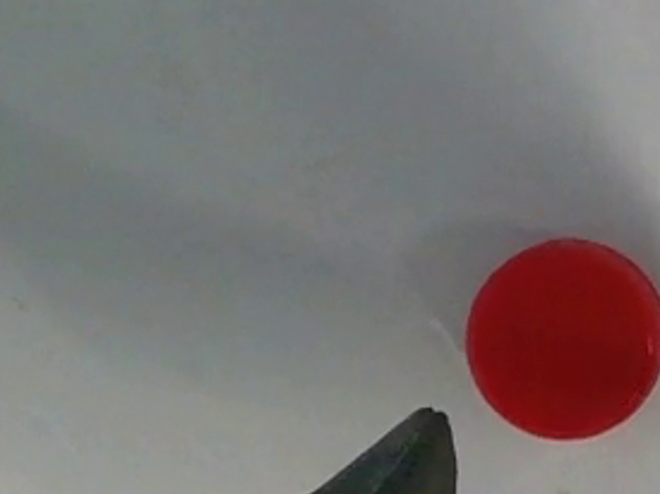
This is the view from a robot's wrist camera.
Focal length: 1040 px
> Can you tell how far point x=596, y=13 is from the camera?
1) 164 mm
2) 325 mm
1) 164 mm
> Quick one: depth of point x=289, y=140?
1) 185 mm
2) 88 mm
1) 185 mm
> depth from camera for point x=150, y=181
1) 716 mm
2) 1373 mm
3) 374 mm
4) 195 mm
4) 195 mm
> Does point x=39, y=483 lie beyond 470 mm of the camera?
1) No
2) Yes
1) No
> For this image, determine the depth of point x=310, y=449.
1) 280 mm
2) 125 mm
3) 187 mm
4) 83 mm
3) 187 mm
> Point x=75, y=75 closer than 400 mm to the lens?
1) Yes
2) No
1) Yes
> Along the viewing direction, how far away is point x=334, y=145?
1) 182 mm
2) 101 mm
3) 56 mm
1) 182 mm
